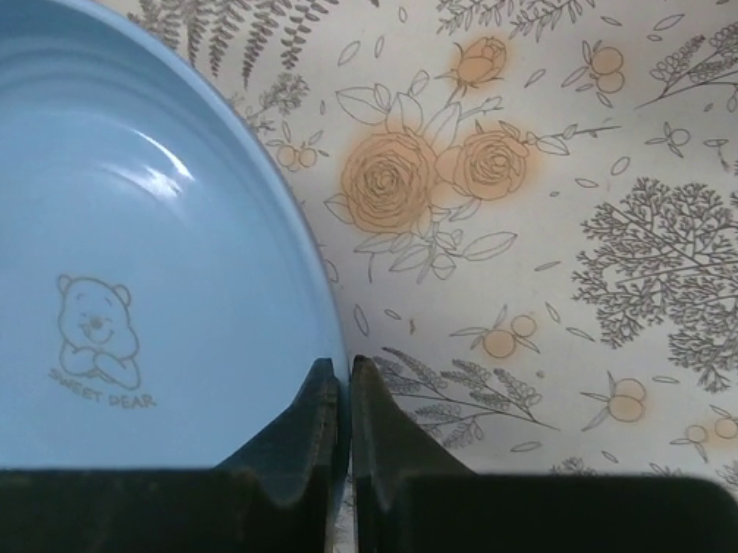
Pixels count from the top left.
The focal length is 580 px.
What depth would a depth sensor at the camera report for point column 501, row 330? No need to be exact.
8 in

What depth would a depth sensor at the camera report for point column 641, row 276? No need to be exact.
8 in

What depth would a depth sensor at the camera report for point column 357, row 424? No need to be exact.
4 in

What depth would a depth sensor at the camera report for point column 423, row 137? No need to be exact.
9 in

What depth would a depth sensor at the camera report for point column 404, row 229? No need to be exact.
9 in

